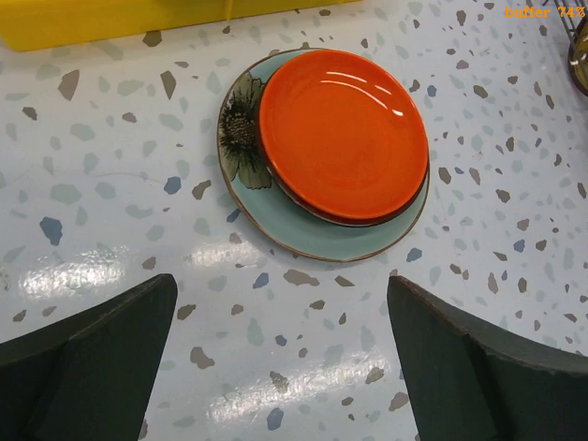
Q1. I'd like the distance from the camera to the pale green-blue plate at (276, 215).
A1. 29.2 centimeters

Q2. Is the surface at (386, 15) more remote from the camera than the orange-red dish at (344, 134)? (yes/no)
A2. yes

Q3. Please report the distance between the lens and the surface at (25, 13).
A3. 24.1 centimeters

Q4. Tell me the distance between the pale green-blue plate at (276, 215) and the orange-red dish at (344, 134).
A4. 9.3 centimeters

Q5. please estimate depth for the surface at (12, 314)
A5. 24.0 centimeters

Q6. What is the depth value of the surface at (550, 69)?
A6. 47.1 centimeters

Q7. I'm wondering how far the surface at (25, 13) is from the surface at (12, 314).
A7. 19.7 centimeters

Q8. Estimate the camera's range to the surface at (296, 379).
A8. 28.2 centimeters

